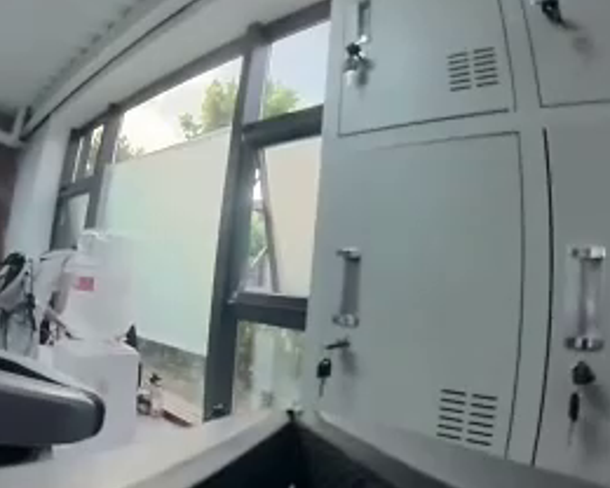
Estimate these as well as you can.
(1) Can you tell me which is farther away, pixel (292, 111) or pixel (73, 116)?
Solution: pixel (73, 116)
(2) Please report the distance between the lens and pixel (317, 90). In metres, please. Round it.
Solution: 1.6 m
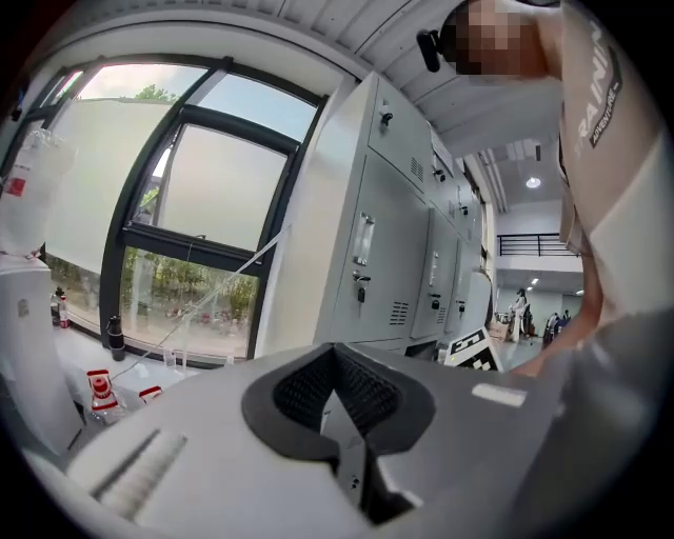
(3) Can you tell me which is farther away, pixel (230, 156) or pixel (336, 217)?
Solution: pixel (230, 156)
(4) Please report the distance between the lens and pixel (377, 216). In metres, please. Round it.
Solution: 0.3 m
